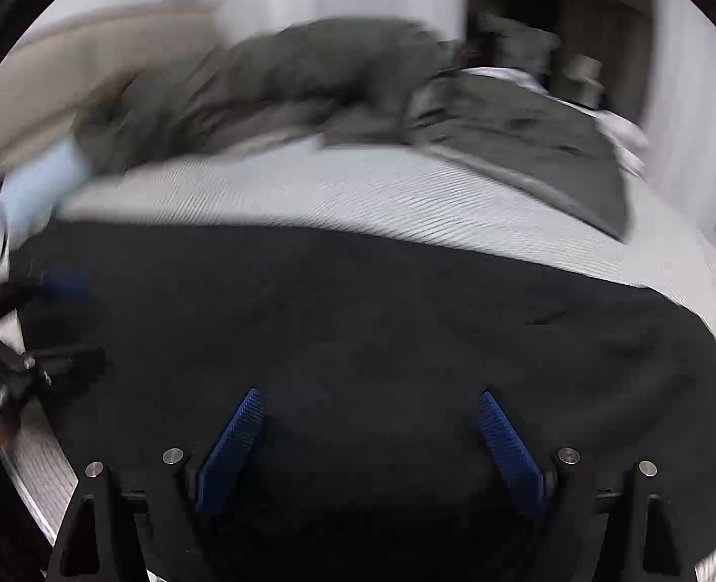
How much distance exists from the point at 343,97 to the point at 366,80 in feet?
0.219

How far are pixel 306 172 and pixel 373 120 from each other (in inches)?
8.65

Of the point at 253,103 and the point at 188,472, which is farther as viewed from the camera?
the point at 253,103

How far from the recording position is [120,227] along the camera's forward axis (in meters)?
0.354

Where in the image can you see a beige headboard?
[27, 78]

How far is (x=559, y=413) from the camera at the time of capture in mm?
124

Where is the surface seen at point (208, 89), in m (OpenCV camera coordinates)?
(-0.359, -0.487, 0.562)

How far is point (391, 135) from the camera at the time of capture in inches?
22.25

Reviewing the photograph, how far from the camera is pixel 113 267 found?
10.71 inches

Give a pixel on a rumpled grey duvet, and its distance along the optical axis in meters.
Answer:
(357, 92), 0.598 meters

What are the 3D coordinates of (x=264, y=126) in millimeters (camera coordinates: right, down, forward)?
(-213, -377, 610)

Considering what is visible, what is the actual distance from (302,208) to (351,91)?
410mm

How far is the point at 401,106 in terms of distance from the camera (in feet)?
1.893

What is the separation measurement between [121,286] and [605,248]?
22.46 inches

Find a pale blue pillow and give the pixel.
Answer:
[37, 188]

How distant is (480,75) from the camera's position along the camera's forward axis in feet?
2.201

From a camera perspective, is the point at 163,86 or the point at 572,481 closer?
the point at 572,481

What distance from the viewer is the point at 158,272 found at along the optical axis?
0.830 ft

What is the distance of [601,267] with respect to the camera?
0.289 m

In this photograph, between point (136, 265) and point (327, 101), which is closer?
point (136, 265)
